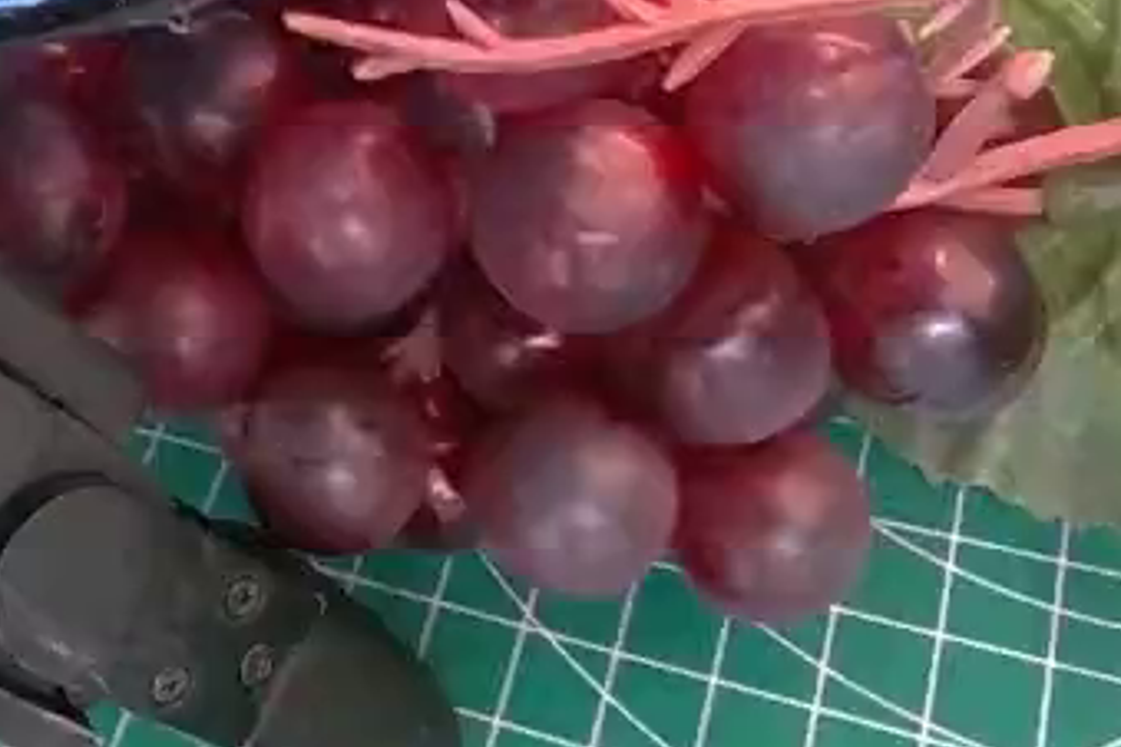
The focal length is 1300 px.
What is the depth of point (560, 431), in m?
0.105
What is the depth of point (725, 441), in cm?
10.6
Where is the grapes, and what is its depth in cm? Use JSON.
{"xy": [573, 262], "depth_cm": 9.6}
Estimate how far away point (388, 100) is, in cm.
10.3
